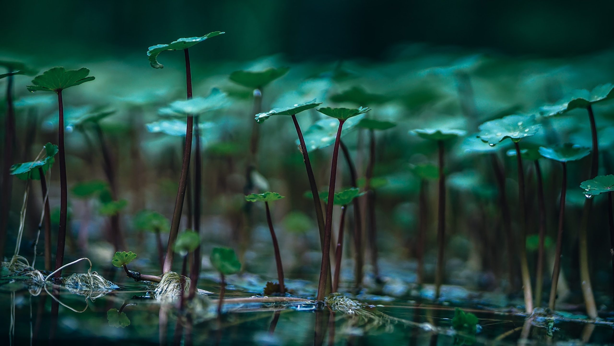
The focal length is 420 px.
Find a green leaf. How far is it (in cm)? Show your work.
Location: (175, 47)
Opposite edges: (148, 58), (225, 33)
Size in the image = sqrt((225 - 148)**2 + (58 - 33)**2) = 81 px
Actual size ~ 3.9 cm
Distance = focal length * actual size / size in the image = 420 * 3.9 / 81 = 20.2 cm
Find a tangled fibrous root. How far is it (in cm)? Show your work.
Location: (170, 286)
Opposite edges: (153, 292), (189, 279)
Size in the image = sqrt((189 - 153)**2 + (292 - 279)**2) = 38 px
Actual size ~ 1.8 cm
Distance = focal length * actual size / size in the image = 420 * 1.8 / 38 = 19.9 cm
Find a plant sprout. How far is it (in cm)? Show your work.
Location: (190, 125)
Opposite edges: (168, 271), (182, 39)
Size in the image = sqrt((182 - 168)**2 + (271 - 39)**2) = 232 px
Actual size ~ 12.0 cm
Distance = focal length * actual size / size in the image = 420 * 12.0 / 232 = 21.7 cm
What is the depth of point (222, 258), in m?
0.179
